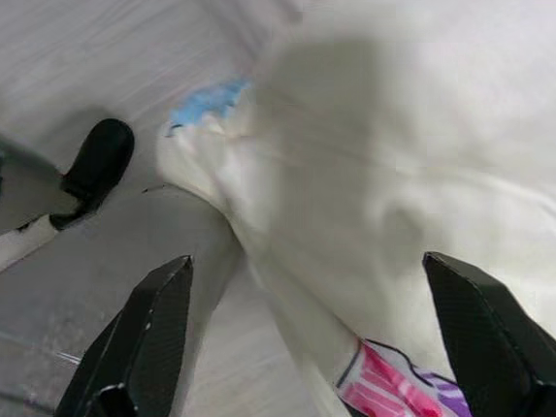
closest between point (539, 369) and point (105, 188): Point (539, 369).
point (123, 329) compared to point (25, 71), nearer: Point (123, 329).
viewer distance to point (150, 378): 77 mm.
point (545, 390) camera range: 67 mm.
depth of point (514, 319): 79 mm.
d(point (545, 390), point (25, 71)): 743 mm.
